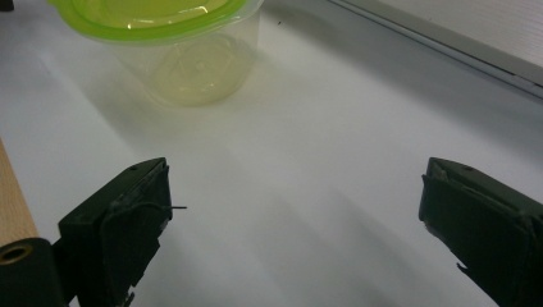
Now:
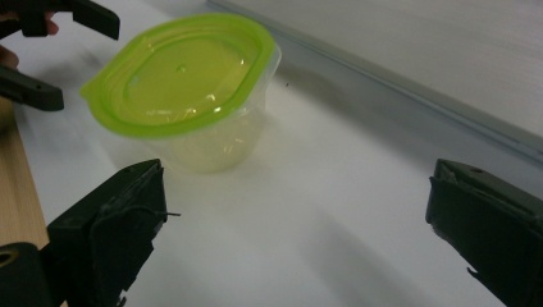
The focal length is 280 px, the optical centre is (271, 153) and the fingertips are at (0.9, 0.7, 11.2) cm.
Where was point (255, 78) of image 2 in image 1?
out of view
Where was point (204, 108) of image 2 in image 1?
[193, 14]
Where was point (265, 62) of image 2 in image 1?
out of view
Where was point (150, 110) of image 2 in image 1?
[130, 19]
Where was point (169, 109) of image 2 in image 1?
[152, 18]
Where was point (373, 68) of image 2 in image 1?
[371, 5]
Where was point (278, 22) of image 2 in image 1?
out of view
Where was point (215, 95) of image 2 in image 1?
[206, 7]
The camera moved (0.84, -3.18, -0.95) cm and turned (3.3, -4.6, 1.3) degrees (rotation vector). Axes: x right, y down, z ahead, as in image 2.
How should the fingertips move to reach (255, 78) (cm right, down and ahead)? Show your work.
Same point in image 1: out of view, so can't triangulate
Depth ≈ 14.1 cm
Right of the camera = (x - centre x) * depth / focal length = (255 - 271) * 14.1 / 280 = -0.8 cm
Down from the camera = (y - centre y) * depth / focal length = (78 - 153) * 14.1 / 280 = -3.8 cm
Offset = (right, down, depth) - fingertips = (-0.8, -3.8, 14.1) - (0.9, 0.7, 11.2) = (-1.7, -4.5, 2.9) cm
If I closed now, would that point be between the fingertips? no
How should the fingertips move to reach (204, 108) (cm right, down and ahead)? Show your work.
Same point in image 1: (193, 14)
Lens distortion: small
Corrected for the turn = (193, 14) rotated by (-3.3, 4.6, -1.3) degrees = (216, 37)
Shift in y = 37 - 108 = -71 px
Pixels from centre = 37 - 153 = -116 px
Depth = (focal length * move down - pixels from centre * move ahead) / shift = (280 * (-3.18) - (-116) * (-0.95)) / (-71) = (-890.4 - 110.2) / (-71) = -1000.6 / (-71) = 14.1 cm
Right of the camera = (x - centre x) * depth / focal length = (204 - 271) * 14.1 / 280 = -3.4 cm
Down from the camera = (y - centre y) * depth / focal length = (108 - 153) * 14.1 / 280 = -2.3 cm
Offset = (right, down, depth) - fingertips = (-3.4, -2.3, 14.1) - (0.9, 0.7, 11.2) = (-4.3, -3.0, 2.9) cm
If I closed now, would that point be between the fingertips? no
